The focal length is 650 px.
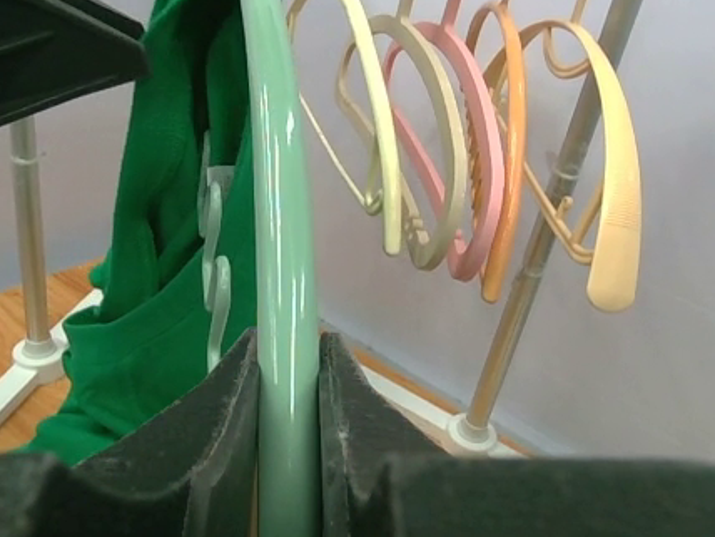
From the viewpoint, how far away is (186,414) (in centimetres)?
9.4

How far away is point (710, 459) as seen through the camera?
27.23 inches

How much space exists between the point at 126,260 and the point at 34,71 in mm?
99

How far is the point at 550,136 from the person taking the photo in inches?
27.07

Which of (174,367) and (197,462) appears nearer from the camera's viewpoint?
(197,462)

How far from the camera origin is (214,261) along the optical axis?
0.248 m

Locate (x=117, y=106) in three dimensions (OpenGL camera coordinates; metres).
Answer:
(-0.348, 0.235, -0.920)

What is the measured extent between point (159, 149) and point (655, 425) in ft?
2.101

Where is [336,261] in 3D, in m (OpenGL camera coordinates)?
(-0.030, 0.009, -0.897)

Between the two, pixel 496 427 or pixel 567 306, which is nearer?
pixel 567 306

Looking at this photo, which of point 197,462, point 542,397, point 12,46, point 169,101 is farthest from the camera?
point 542,397

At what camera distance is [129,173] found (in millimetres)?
276

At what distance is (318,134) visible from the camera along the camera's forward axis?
815mm

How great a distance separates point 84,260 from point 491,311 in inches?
24.51

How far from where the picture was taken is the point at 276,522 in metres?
0.101

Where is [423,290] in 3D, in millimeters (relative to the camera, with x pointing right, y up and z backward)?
(83, -27, -831)

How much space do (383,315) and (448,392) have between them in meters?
0.131

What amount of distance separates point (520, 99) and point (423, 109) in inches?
14.83

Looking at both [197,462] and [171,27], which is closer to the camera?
[197,462]

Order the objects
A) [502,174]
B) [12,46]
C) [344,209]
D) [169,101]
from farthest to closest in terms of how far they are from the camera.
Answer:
[344,209]
[502,174]
[169,101]
[12,46]

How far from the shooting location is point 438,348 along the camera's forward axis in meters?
0.844

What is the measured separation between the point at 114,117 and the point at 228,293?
796mm

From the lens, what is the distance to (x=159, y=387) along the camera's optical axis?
0.312 metres
